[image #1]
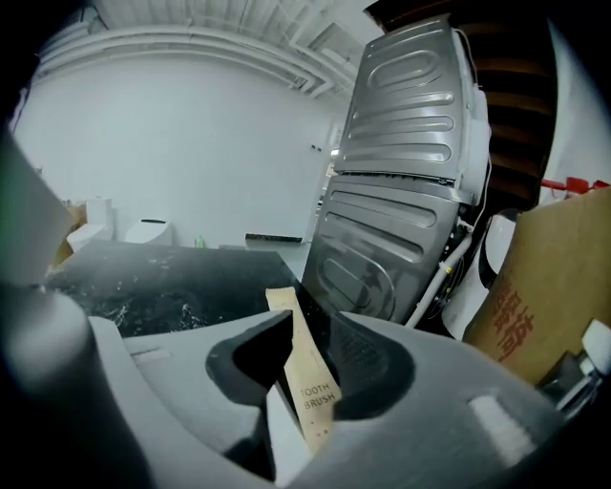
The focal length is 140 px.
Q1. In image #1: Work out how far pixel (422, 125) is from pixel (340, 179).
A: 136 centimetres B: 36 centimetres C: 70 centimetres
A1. B

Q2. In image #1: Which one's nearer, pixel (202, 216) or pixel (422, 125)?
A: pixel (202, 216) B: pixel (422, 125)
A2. B

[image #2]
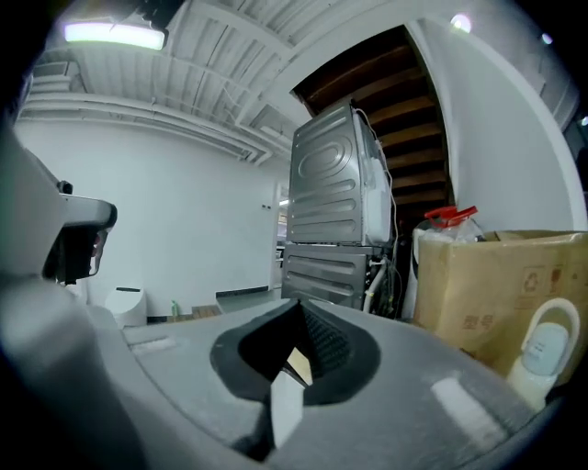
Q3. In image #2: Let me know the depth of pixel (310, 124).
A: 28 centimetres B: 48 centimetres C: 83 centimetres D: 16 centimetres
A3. C

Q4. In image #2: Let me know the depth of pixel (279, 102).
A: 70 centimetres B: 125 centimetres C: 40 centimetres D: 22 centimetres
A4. B

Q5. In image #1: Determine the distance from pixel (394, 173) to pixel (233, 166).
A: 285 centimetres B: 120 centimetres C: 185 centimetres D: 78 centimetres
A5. C

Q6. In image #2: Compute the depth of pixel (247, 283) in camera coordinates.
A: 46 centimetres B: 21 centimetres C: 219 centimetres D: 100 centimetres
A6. C

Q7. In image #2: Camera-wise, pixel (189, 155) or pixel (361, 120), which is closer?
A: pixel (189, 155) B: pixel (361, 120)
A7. B

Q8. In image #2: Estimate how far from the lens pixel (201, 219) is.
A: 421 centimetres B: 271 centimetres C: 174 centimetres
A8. C

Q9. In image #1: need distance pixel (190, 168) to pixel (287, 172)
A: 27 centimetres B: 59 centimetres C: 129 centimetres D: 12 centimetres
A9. C

